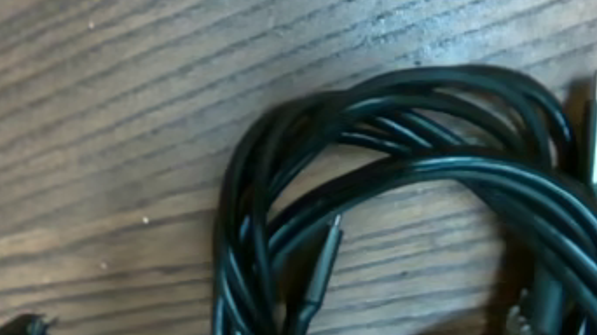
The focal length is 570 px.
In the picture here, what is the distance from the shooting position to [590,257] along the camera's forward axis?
0.454 feet

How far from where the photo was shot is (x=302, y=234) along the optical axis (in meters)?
0.152

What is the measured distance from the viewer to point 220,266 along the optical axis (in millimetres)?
152

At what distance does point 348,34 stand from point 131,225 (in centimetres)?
8.3

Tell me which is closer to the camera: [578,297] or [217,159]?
[578,297]

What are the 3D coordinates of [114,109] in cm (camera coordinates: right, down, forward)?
(-5.4, -1.7, 16.3)

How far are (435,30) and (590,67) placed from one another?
4.2cm

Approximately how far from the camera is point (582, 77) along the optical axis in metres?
0.152

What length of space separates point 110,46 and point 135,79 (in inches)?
0.47

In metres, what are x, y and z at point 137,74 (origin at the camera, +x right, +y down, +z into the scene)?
(-0.046, -0.027, 0.161)

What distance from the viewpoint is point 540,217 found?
0.141m

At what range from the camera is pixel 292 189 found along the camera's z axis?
16.0cm

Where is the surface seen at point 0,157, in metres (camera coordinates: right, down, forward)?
(-0.089, -0.003, 0.167)

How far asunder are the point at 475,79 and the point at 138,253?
4.20 inches

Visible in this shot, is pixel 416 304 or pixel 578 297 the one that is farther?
pixel 416 304

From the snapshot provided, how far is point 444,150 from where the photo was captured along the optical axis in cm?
14.4

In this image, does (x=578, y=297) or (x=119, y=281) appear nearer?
(x=578, y=297)

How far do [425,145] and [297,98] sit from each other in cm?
3.7

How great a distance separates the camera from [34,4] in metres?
0.161

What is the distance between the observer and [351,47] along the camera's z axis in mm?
156

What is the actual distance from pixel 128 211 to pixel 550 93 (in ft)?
0.400
